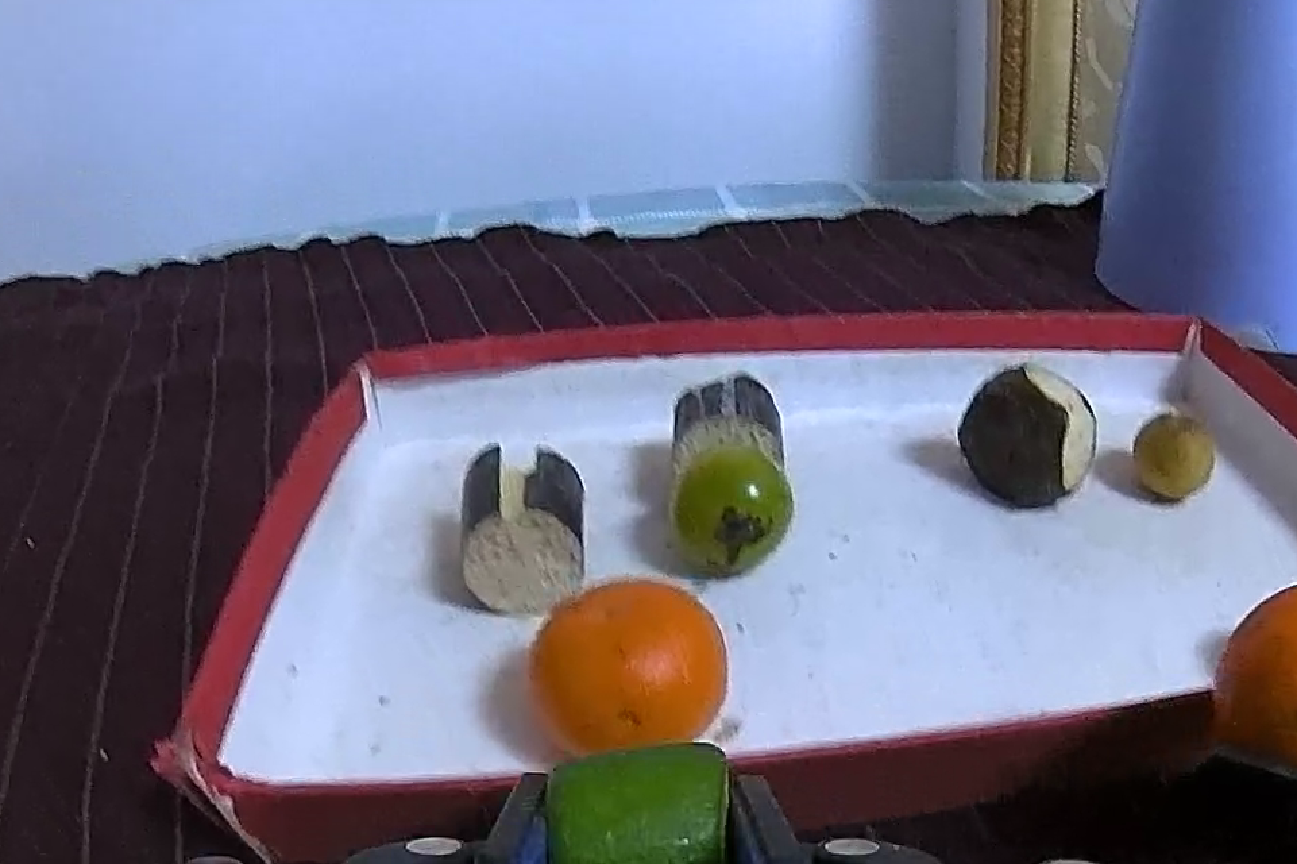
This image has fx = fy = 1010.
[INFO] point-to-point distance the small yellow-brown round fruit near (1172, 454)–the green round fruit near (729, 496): 14.4 cm
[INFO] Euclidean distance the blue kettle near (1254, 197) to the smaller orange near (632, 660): 38.1 cm
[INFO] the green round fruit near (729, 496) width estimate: 3.3 cm
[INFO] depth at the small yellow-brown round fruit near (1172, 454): 28.1 cm
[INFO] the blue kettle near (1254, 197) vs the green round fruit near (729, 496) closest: the green round fruit
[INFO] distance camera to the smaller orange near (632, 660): 20.2 cm
